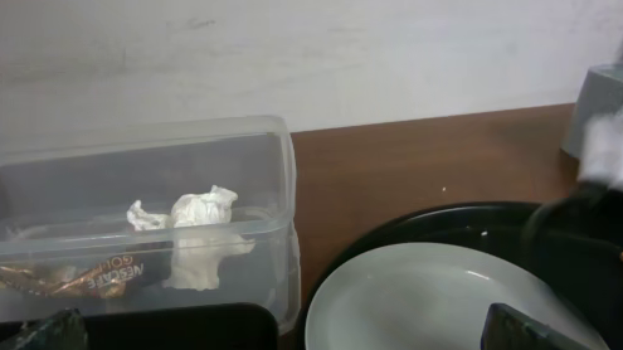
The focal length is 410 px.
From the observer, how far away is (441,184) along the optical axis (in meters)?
0.49

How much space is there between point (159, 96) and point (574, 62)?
2.113ft

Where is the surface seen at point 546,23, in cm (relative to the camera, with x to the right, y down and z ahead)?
(35.0, -22.6, 63.0)

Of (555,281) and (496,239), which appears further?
(496,239)

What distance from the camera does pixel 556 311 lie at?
303mm

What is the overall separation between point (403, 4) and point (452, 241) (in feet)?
1.17

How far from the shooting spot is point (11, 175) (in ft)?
1.35

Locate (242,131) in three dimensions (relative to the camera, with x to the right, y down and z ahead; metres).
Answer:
(-0.070, -0.043, 0.407)

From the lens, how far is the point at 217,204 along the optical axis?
38.9 centimetres

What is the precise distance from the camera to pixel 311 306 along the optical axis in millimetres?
293

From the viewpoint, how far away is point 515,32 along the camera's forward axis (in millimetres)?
629

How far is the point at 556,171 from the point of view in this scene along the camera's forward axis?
19.94 inches

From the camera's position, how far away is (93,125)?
58.6cm

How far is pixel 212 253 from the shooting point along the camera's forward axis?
0.26 metres

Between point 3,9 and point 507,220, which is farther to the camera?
point 3,9

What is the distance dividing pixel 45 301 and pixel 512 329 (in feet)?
1.00

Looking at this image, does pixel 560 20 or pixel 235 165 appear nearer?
pixel 235 165

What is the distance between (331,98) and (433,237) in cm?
30.5

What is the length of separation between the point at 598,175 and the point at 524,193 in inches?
11.12

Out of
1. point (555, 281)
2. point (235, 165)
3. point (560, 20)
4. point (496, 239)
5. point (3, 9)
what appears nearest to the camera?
point (555, 281)

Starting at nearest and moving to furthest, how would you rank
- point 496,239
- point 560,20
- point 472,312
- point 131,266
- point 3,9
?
point 131,266
point 472,312
point 496,239
point 3,9
point 560,20

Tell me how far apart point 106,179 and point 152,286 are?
203 mm

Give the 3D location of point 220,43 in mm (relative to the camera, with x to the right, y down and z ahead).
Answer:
(-126, -182, 564)
